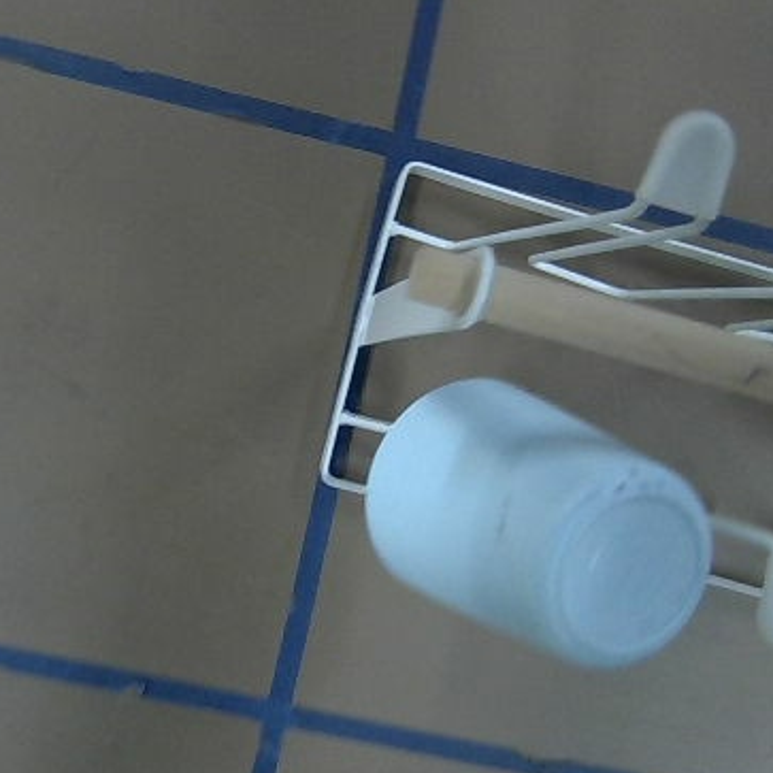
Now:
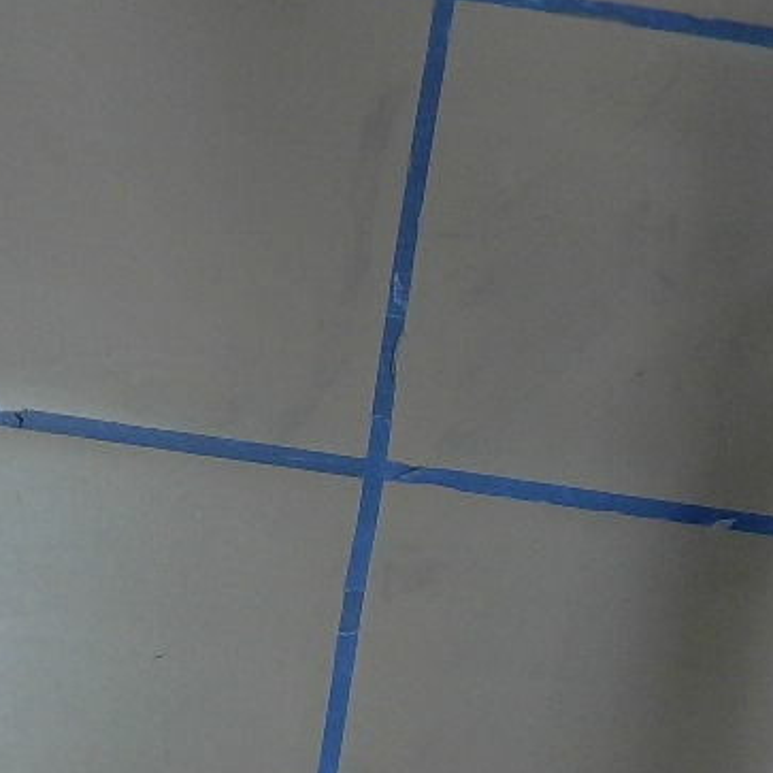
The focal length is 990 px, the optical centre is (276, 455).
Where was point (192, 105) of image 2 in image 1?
out of view
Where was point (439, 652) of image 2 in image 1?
out of view
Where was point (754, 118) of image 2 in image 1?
[194, 198]
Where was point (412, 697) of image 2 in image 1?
out of view
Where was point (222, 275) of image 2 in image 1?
out of view
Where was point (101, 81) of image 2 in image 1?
out of view
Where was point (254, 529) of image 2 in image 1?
out of view
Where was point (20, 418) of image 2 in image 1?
out of view
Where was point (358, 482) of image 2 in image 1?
out of view
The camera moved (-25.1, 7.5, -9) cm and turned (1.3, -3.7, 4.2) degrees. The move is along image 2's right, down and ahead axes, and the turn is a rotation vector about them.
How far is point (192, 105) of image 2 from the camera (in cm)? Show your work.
Match in image 1: out of view, so can't triangulate
Depth ≈ 48.7 cm
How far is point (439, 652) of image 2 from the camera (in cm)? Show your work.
Match in image 1: out of view, so can't triangulate
Depth ≈ 50.3 cm
